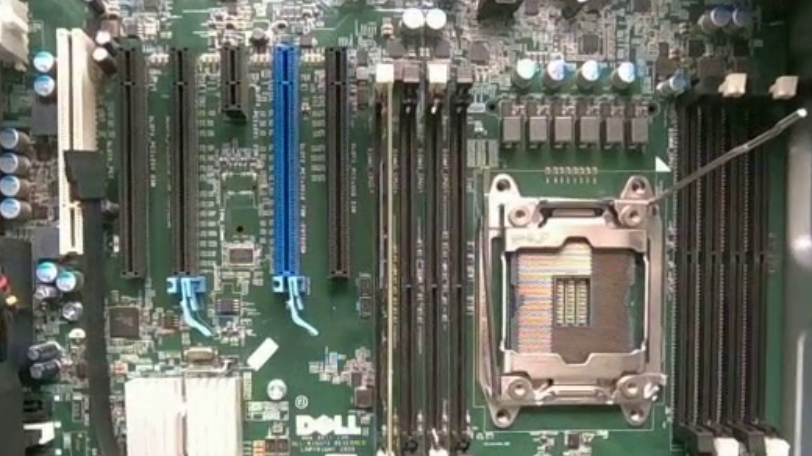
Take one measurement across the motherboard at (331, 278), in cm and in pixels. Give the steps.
Actual span ≈ 30.6 cm
Edge pixels: (38, 287), (778, 266)
Span in pixels = √((778 − 38)² + (287 − 266)²) = 740 px
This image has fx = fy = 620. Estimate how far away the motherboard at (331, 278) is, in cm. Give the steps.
Distance = focal length × actual span / span in pixels = 620 × 30.6 / 740 = 25.6 cm
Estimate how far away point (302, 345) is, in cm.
25.5
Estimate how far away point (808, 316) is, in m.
0.249
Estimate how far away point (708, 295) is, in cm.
25.4
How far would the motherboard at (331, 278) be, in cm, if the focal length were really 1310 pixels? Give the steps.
Distance = focal length × actual span / span in pixels = 1310 × 30.6 / 740 = 54.2 cm
